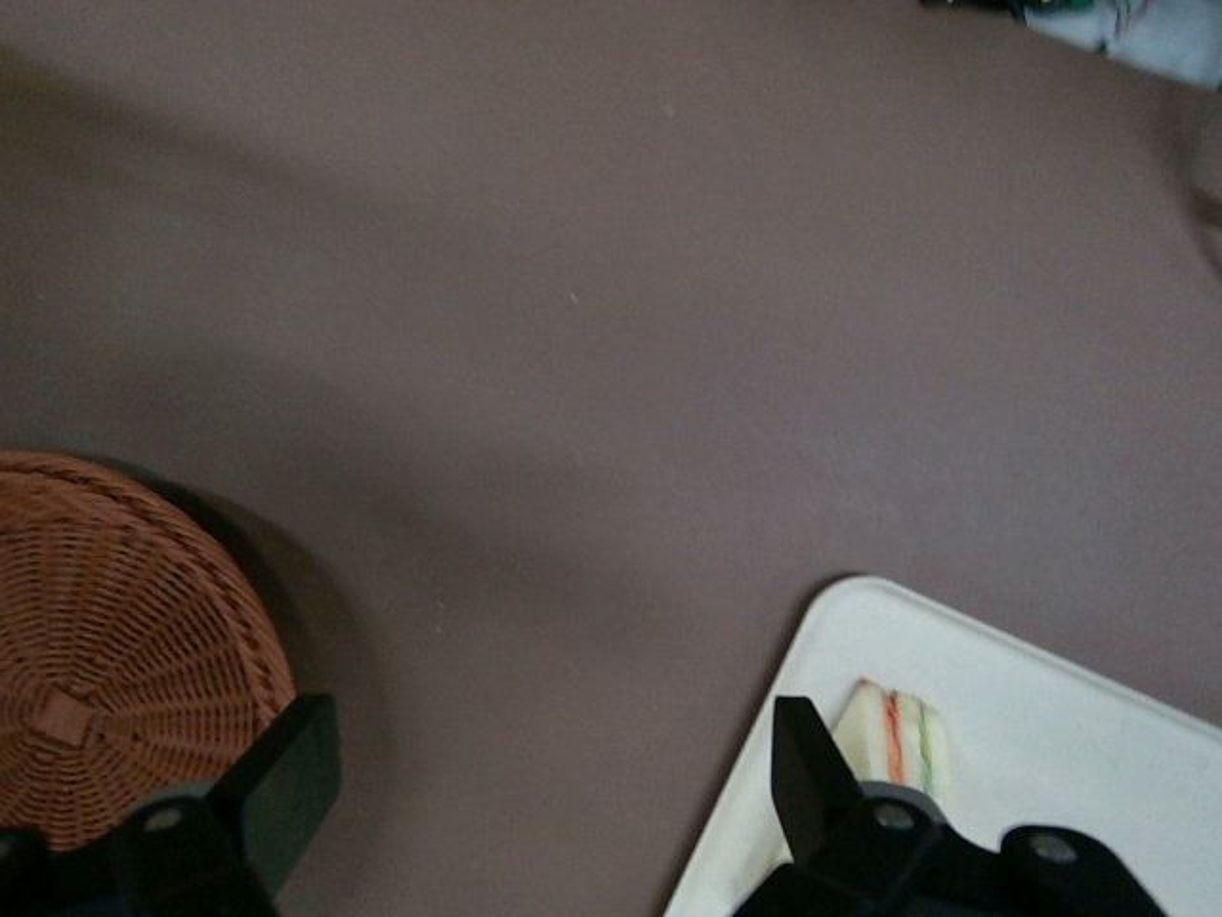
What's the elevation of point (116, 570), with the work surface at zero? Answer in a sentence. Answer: It's 0.7 inches up.
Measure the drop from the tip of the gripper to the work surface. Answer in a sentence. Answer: I'd estimate 9.5 inches.
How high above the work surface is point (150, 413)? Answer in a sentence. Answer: It's 0.0 inches up.
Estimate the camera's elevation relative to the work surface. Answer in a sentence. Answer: The camera is at 15.8 inches.
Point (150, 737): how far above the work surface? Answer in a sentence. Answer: It's 0.7 inches up.
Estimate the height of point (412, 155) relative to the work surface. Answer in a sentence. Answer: Its height is 0.0 inches.
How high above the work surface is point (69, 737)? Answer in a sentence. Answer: Its height is 0.7 inches.
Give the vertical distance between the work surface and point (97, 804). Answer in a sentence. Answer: Its height is 0.7 inches.
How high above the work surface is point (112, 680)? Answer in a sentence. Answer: Its height is 0.8 inches.
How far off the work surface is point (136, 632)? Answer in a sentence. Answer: Its height is 0.7 inches.
